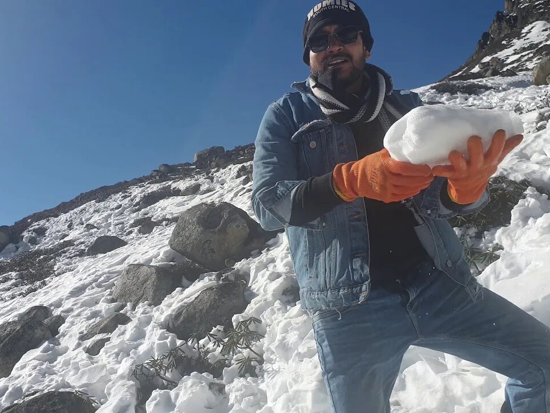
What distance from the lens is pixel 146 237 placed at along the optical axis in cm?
1375

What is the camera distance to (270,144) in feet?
5.75

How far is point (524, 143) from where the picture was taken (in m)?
5.75

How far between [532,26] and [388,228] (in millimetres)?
56073

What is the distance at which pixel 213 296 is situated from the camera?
5347 millimetres

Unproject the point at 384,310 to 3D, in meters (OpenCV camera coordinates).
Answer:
(0.50, 0.48, 1.68)

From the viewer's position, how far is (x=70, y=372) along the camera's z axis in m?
4.84

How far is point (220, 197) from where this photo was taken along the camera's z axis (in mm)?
15986

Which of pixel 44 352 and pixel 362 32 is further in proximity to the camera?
pixel 44 352

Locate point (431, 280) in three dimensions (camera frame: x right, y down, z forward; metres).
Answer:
(0.76, 0.36, 1.81)

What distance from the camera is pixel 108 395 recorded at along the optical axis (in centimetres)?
416

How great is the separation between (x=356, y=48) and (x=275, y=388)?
301 centimetres

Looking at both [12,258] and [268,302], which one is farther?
[12,258]

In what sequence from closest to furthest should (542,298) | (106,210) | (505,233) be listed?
(542,298)
(505,233)
(106,210)

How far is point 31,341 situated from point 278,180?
679 cm

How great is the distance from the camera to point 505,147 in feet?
4.50

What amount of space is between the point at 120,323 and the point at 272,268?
9.18ft

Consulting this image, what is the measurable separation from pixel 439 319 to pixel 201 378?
3164 millimetres

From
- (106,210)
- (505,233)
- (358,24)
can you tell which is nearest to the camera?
(358,24)

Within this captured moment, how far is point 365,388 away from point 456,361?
1.49m

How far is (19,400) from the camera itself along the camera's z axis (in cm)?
447

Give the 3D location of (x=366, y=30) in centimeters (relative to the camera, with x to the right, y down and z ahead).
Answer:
(52, -102, 211)
